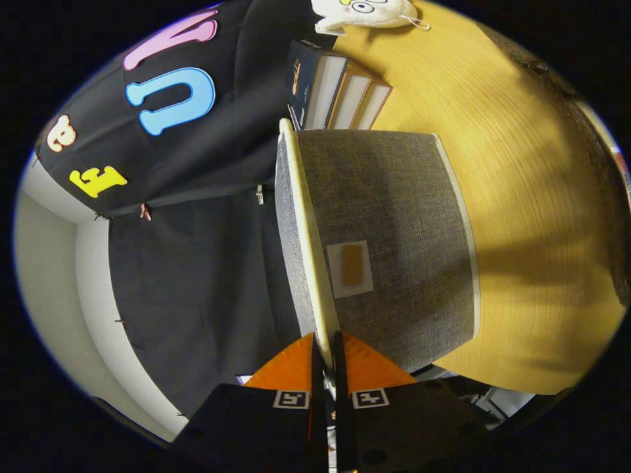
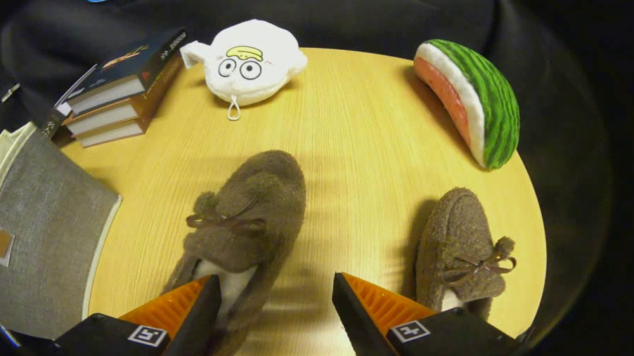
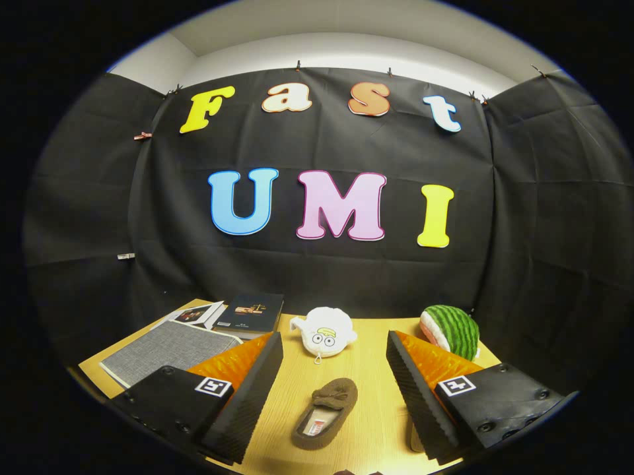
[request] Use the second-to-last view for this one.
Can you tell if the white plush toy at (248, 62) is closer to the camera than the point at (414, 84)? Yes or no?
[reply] Yes.
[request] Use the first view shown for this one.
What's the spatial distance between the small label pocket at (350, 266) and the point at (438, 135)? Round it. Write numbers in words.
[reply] Twenty centimetres.
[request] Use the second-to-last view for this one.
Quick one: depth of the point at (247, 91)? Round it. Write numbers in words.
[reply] Thirty centimetres.
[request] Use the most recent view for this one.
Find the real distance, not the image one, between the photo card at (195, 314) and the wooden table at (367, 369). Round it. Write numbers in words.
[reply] Fifty-seven centimetres.
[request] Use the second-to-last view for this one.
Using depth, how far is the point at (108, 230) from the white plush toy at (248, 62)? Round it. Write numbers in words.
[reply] Thirty-three centimetres.
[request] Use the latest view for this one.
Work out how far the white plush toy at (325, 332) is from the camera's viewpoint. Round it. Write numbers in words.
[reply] Fifty-three centimetres.
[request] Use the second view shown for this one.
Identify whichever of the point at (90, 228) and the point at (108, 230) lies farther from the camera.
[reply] The point at (108, 230).
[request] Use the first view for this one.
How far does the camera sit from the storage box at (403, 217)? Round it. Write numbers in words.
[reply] Sixteen centimetres.
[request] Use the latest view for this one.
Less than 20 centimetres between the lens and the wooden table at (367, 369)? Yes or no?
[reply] No.
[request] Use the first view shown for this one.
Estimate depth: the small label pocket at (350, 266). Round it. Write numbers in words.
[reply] Fourteen centimetres.
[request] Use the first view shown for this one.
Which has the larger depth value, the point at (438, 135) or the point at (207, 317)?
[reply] The point at (207, 317).
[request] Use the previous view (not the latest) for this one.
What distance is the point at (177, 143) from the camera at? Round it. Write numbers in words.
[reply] Twenty-nine centimetres.
